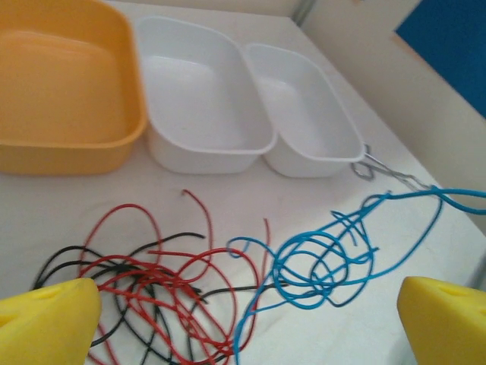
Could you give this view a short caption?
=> Tangles of colored wire lie in front of a row of plastic trays.
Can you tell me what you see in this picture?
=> I see tangled red, black and blue wires on a pale surface, with one orange and two white trays behind them, a thin metal object to the right, and my yellow gripper fingers at the lower corners.
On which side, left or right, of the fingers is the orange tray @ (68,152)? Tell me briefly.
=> Left, that's it.
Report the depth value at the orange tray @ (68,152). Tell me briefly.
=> Roughly 0.263 m.
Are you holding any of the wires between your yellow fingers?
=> No, there is nothing held between my fingers.
